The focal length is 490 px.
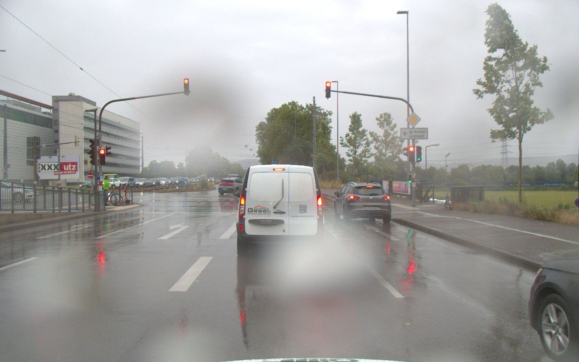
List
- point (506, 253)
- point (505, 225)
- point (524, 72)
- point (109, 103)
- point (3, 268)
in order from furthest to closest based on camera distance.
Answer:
point (109, 103)
point (524, 72)
point (505, 225)
point (506, 253)
point (3, 268)

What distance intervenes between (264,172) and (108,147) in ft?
64.4

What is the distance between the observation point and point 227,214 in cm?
931

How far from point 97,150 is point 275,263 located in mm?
16877

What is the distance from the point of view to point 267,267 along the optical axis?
9226mm

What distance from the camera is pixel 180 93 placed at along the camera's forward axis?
26388 millimetres

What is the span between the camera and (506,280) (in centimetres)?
755

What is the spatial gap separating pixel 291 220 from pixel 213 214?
1513mm

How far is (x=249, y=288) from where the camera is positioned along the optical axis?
915cm

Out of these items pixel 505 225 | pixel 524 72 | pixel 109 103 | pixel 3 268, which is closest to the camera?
pixel 3 268

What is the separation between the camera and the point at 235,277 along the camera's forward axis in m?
9.13

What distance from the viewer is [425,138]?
1055 inches

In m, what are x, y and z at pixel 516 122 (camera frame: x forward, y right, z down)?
(20.99, 9.58, -2.27)

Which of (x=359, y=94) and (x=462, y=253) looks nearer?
(x=462, y=253)

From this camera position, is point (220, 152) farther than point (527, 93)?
No

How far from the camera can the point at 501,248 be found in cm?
1027

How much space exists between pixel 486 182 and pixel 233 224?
20.1 metres

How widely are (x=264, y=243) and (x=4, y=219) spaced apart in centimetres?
967

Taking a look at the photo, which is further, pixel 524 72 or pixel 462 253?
pixel 524 72

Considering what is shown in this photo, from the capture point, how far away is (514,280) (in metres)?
7.52

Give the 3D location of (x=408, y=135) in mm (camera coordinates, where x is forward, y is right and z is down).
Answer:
(26747, 6295, -2245)

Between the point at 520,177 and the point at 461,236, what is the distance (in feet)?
31.4

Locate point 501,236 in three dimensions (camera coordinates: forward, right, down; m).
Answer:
(12.15, 5.16, 1.39)
